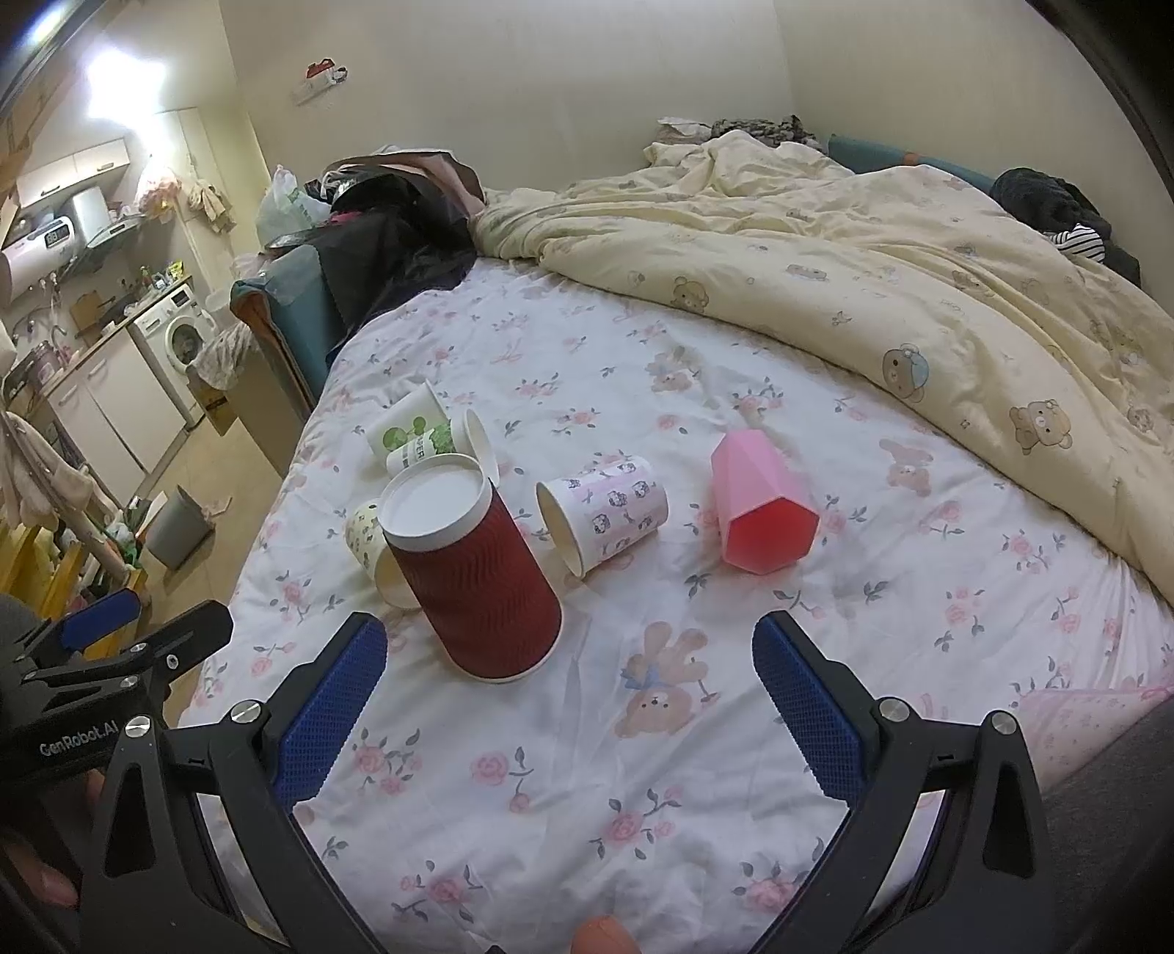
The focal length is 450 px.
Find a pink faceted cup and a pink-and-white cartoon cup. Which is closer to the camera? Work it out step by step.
Pink faceted cup: at (764, 507), depth ≈ 25.3 cm
Pink-and-white cartoon cup: at (606, 511), depth ≈ 27.9 cm
Depths: 25.3 < 27.9
Closer: pink faceted cup
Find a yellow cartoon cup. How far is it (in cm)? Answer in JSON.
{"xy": [371, 540], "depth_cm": 28.9}
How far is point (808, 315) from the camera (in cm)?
40.0
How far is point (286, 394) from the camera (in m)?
0.623
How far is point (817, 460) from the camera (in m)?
0.331
